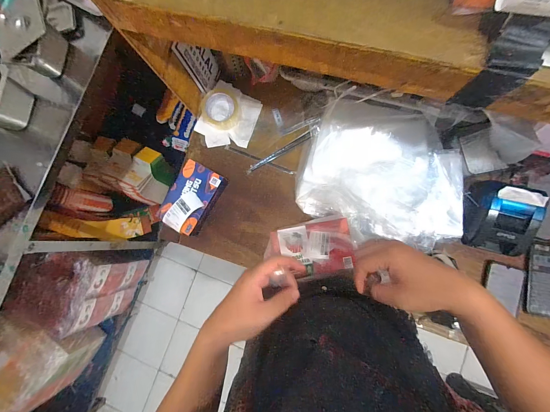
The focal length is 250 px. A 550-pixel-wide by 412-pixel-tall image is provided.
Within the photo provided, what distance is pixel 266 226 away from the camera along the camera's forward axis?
0.689 meters

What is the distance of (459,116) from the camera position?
1.760ft

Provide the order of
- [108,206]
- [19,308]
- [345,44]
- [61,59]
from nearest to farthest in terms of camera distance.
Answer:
[345,44], [61,59], [19,308], [108,206]

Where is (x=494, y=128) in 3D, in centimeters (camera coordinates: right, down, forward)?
(46.3, -16.4, 52.1)

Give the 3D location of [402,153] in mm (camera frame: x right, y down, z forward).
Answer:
(313, -130, 608)

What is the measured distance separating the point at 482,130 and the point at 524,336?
17.30 inches

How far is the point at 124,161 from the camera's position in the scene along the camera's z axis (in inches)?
49.96

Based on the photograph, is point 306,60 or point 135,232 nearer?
point 306,60

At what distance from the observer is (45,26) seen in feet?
2.255

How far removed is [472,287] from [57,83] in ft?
3.822

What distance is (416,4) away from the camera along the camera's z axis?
27.8cm

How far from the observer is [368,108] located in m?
0.605

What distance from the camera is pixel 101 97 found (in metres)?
1.221

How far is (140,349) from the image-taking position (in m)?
1.497

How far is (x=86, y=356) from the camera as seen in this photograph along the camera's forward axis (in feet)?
4.194

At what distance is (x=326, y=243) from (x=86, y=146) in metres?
1.241

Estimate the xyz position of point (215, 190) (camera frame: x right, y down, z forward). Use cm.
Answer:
(-15.7, -4.2, 65.0)

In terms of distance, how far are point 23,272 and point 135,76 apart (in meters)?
1.051

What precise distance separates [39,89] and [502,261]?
1.402 meters

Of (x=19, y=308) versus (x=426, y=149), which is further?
(x=19, y=308)

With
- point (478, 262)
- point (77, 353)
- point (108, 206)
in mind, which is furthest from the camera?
point (108, 206)

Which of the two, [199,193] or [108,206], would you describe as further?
[108,206]

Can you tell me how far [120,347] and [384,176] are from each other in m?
1.702
